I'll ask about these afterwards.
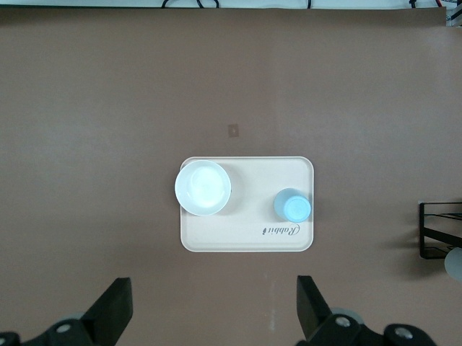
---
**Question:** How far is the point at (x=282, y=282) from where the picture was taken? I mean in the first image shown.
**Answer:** roughly 65.3 cm

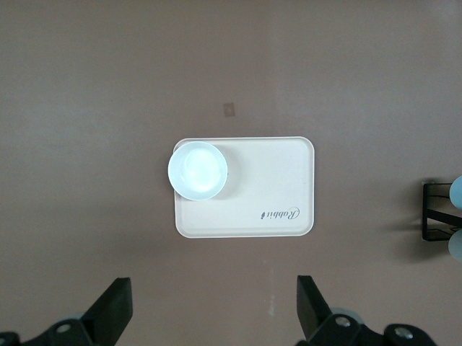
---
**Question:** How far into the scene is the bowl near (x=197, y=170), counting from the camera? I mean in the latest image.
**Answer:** roughly 59.8 cm

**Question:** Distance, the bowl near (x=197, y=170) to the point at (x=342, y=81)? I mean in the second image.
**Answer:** roughly 36.8 cm

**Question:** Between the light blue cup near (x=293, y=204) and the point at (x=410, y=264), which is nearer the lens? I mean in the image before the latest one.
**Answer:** the light blue cup near (x=293, y=204)

